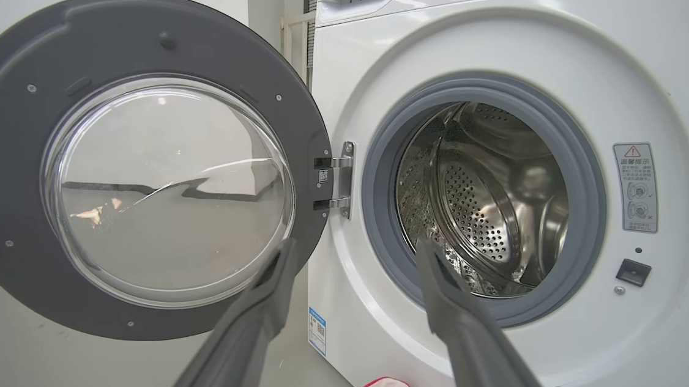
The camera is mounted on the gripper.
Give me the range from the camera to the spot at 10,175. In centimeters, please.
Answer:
Approximately 29.0 cm.
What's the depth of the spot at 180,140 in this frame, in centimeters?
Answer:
Approximately 35.6 cm.
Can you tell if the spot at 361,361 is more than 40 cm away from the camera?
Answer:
Yes.
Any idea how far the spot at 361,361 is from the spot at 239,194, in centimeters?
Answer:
Approximately 40.0 cm.
